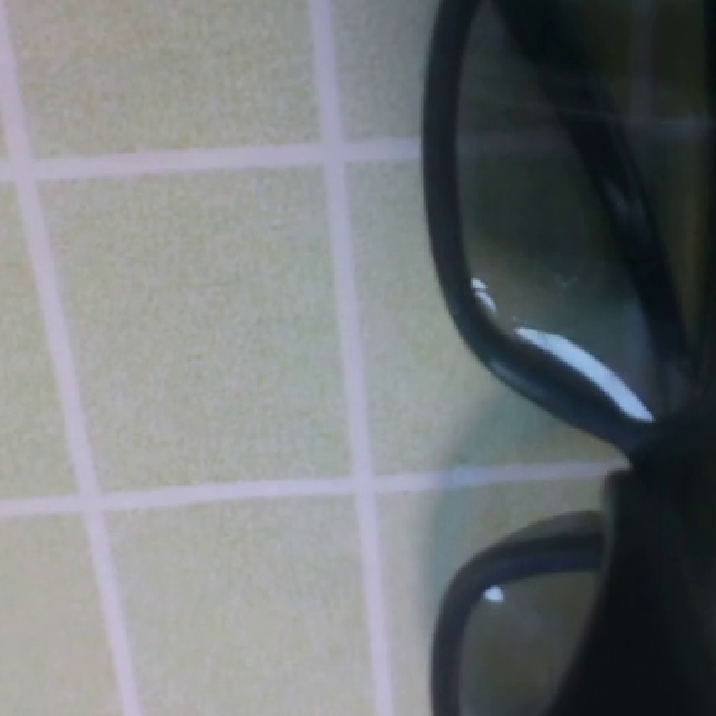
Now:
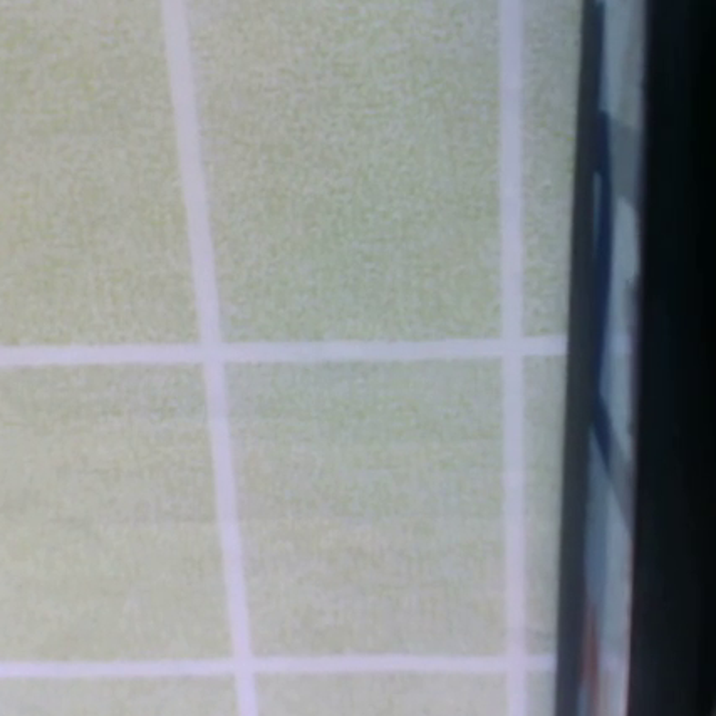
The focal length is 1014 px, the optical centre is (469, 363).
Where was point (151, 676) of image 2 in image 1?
out of view
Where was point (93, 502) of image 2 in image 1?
out of view
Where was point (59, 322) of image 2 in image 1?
out of view
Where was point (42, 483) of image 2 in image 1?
out of view
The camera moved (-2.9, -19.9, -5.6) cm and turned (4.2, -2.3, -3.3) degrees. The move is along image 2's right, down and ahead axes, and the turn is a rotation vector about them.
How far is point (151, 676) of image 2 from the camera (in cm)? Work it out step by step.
Match in image 1: out of view, so can't triangulate
Estimated depth ≈ 15.1 cm
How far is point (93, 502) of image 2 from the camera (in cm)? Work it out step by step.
Match in image 1: out of view, so can't triangulate
Estimated depth ≈ 14.2 cm
